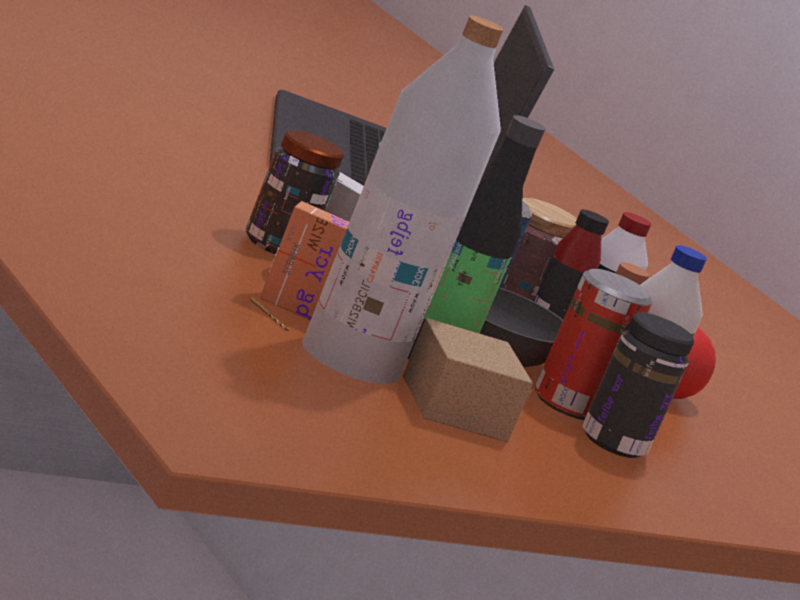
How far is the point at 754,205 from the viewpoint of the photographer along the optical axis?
292.0 cm

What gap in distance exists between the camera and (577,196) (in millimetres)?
2986

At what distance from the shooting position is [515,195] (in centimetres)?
211.8

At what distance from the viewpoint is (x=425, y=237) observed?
2023mm

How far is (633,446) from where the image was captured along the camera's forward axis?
2.123 metres

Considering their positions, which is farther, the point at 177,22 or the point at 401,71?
the point at 401,71

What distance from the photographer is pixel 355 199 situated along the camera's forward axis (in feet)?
7.644

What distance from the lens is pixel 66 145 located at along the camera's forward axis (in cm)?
237.1

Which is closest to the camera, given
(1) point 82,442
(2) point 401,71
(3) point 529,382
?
(3) point 529,382

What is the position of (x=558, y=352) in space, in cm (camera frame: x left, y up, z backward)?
(-14.0, -4.6, -217.6)

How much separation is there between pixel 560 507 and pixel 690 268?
333 mm

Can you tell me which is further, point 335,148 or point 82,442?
point 82,442

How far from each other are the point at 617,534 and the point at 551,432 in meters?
0.181

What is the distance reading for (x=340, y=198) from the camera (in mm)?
2340

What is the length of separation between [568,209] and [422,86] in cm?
91.8

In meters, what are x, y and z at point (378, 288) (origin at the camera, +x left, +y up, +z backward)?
(0.018, 0.009, -2.034)

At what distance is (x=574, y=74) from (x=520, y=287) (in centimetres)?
88.6

